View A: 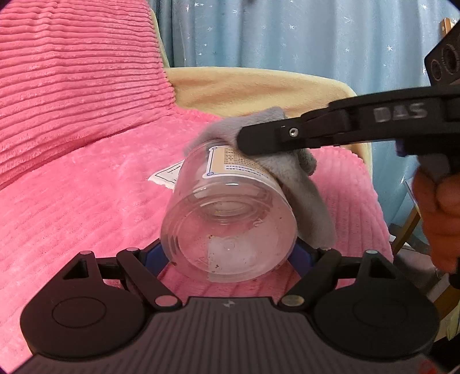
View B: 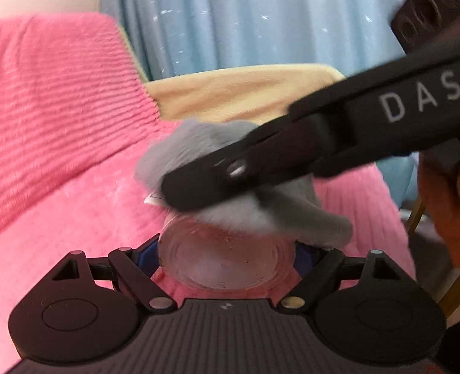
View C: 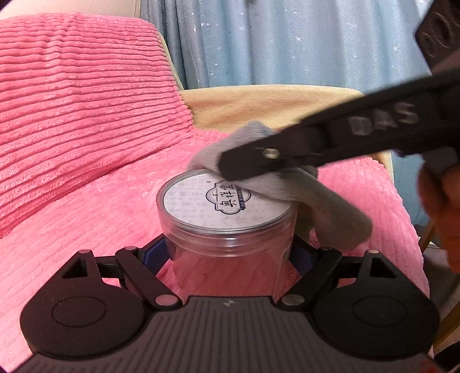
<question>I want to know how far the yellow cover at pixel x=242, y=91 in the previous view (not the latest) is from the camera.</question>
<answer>515 mm</answer>
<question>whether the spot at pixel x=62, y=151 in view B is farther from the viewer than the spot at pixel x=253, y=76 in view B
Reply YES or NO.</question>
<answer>NO</answer>
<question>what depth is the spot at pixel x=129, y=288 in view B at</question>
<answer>66 mm</answer>
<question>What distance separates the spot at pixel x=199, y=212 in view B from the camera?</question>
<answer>88 mm</answer>
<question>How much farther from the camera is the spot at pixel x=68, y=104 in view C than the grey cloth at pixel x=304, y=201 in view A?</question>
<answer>156 mm</answer>
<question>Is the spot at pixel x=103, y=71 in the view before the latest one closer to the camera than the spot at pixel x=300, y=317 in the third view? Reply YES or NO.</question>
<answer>NO</answer>
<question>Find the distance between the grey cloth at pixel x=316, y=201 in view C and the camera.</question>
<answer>109 mm</answer>
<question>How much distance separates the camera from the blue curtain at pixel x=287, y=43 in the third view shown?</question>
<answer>562 mm</answer>
